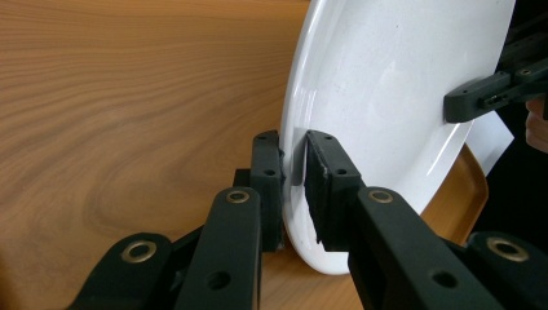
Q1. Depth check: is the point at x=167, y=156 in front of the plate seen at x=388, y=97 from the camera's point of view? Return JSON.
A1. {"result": true}

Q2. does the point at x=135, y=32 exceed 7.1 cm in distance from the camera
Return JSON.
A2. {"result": true}

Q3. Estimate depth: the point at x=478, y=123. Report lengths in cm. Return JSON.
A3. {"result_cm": 39.4}

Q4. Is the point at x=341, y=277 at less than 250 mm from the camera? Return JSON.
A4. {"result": true}

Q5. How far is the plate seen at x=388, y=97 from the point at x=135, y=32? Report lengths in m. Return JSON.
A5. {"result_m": 0.152}

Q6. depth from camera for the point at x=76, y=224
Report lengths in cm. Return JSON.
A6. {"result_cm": 10.9}

